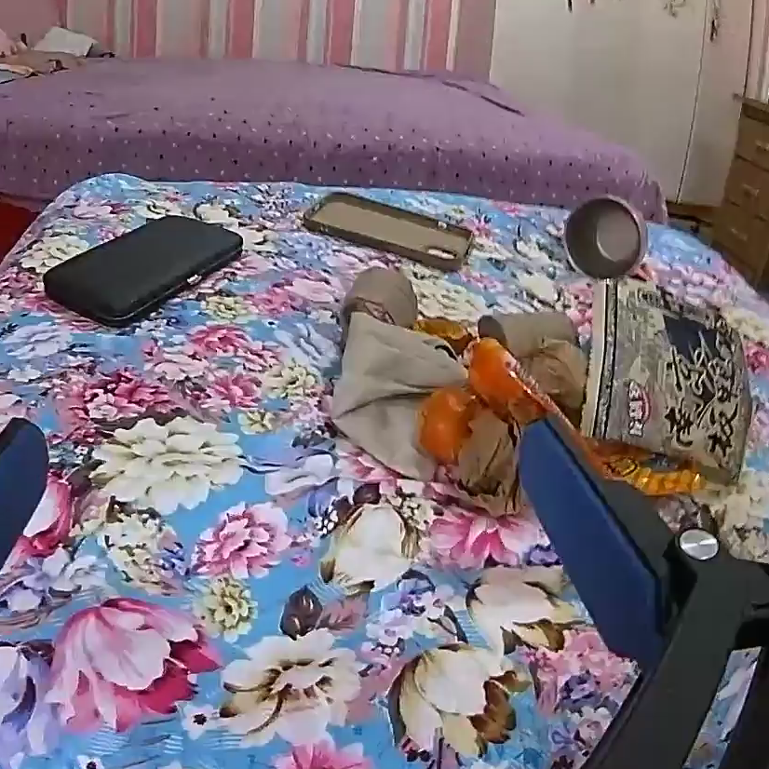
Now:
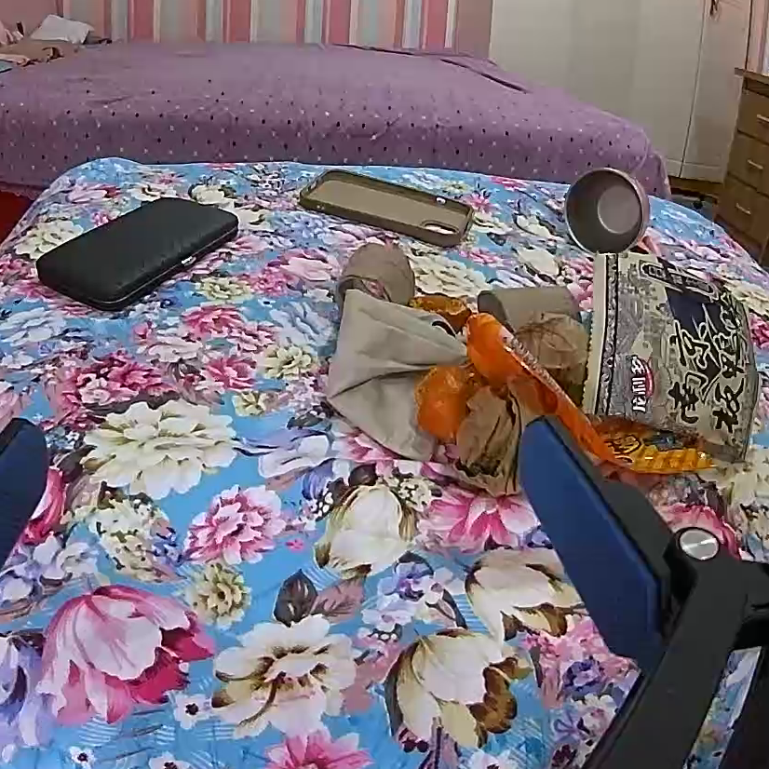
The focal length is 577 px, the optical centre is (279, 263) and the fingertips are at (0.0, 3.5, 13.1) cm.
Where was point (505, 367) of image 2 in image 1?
[507, 390]
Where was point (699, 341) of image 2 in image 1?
[695, 366]
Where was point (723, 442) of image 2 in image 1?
[717, 465]
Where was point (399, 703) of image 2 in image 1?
[402, 714]
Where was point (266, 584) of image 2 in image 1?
[272, 598]
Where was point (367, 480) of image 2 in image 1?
[370, 499]
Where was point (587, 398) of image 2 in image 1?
[585, 422]
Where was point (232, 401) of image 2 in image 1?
[238, 419]
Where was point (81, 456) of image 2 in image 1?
[90, 470]
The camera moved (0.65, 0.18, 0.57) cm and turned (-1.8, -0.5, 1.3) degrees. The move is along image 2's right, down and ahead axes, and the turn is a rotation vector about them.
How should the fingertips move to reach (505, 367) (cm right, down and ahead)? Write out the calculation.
Same point in image 1: (507, 390)
Lens distortion: too large to triangulate
Depth by eye ≈ 22.8 cm
Right of the camera ≈ 9.6 cm
Down from the camera ≈ 4.4 cm
Offset = (right, down, depth) - fingertips = (9.6, 4.4, 22.8) - (0.0, 3.5, 13.1) = (9.6, 0.9, 9.7) cm
If I closed now, would that point be between the fingertips? no
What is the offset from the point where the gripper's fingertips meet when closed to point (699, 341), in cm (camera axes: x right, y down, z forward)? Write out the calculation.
Same point in image 1: (695, 366)
Lens distortion: too large to triangulate
Depth by eye ≈ 23.1 cm
Right of the camera ≈ 21.1 cm
Down from the camera ≈ 3.9 cm
Offset = (right, down, depth) - fingertips = (21.1, 3.9, 23.1) - (0.0, 3.5, 13.1) = (21.1, 0.4, 10.0) cm
If I closed now, would that point be between the fingertips? no
